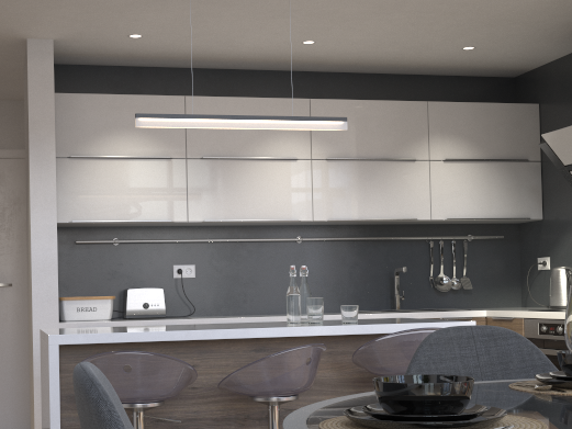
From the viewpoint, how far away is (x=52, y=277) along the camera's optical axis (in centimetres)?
553

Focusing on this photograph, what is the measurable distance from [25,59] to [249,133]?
146 centimetres

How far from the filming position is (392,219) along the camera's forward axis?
6.46m

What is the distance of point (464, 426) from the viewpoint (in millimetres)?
1454

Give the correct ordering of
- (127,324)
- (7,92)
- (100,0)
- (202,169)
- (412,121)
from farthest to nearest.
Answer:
(7,92) > (412,121) > (202,169) > (127,324) > (100,0)

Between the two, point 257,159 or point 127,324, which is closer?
point 127,324

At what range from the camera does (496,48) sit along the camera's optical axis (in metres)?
6.31

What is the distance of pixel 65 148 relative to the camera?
5897mm

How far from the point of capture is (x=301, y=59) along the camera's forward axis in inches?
252

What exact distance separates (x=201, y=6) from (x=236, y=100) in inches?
45.9

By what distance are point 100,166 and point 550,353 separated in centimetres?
286

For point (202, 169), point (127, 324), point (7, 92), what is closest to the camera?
point (127, 324)

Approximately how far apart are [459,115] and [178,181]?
6.49 ft

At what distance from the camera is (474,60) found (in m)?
6.62

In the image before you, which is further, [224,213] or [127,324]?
[224,213]

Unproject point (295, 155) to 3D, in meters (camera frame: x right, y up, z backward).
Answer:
(0.06, 0.38, -6.32)

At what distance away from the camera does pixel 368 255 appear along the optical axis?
22.1 feet

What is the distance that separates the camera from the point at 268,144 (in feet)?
20.6

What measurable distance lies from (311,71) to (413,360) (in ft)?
14.5

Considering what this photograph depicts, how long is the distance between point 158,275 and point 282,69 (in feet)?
5.35

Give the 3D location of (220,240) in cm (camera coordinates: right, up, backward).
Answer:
(-44, -17, -640)

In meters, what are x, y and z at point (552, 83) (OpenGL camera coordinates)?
(1.78, 0.87, -6.70)
